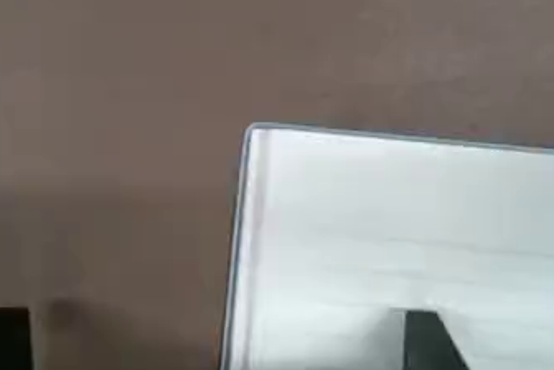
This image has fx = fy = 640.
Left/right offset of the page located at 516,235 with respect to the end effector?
From here, 6.9 cm right.
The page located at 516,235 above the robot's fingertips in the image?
Yes.
